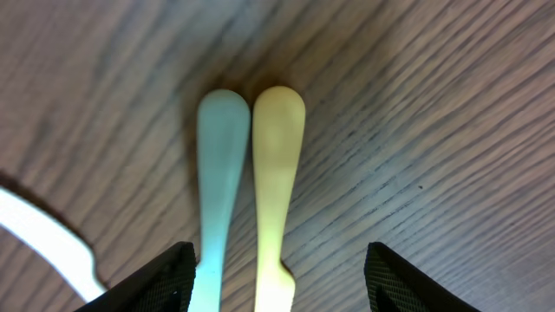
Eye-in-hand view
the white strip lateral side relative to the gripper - Left.
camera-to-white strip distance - 14.4 centimeters.
